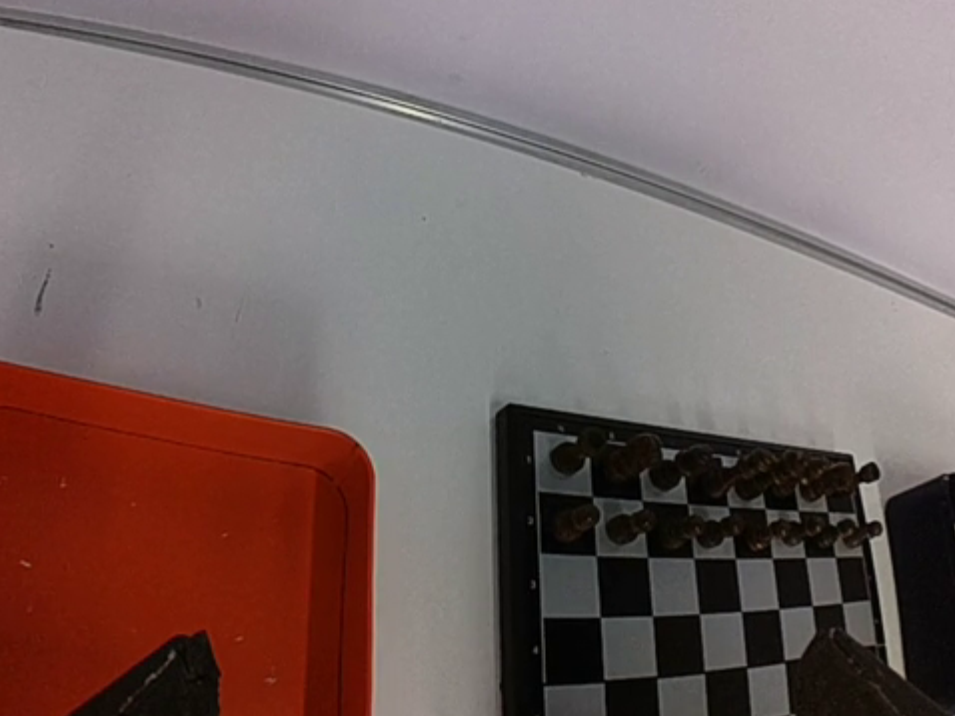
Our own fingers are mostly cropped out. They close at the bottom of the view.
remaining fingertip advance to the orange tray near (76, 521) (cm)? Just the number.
12.1
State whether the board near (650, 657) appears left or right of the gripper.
right
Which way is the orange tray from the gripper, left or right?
left
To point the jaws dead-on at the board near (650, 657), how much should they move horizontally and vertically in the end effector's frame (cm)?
7.1 to the right, then 19.2 down
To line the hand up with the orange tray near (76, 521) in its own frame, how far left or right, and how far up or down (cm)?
18.3 to the left, then 8.8 down
